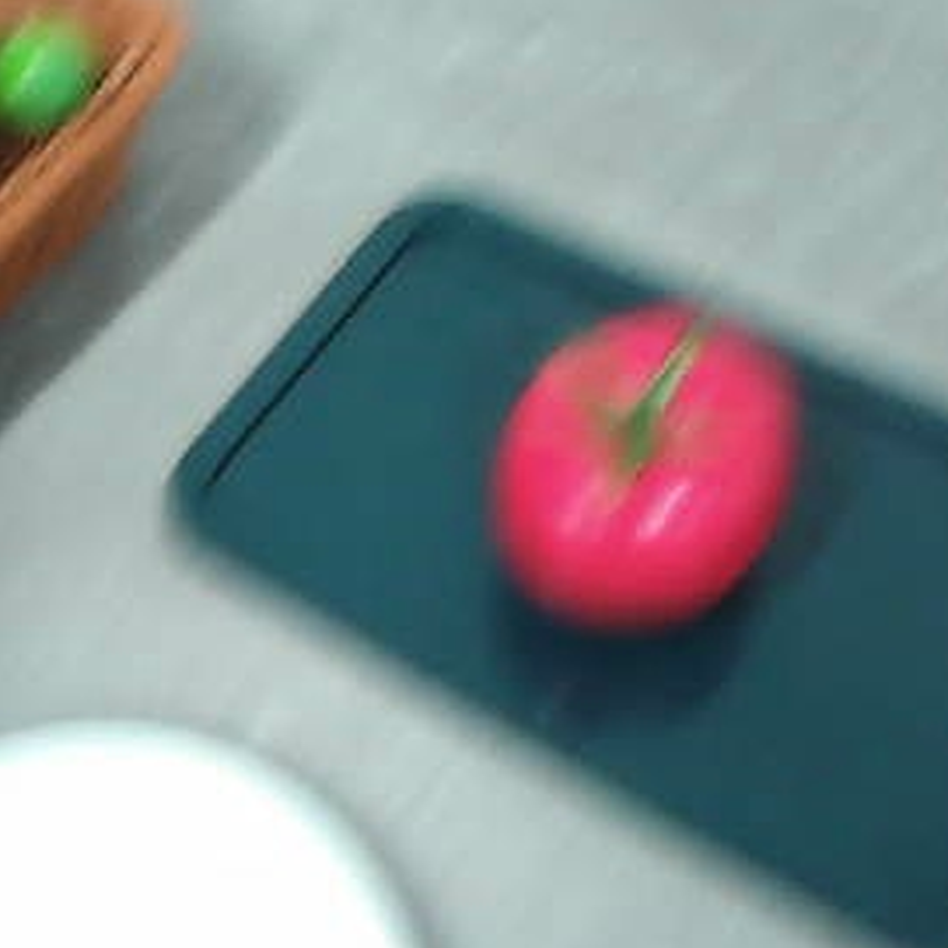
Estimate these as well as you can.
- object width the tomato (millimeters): 75
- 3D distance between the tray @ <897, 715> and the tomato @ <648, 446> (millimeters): 106
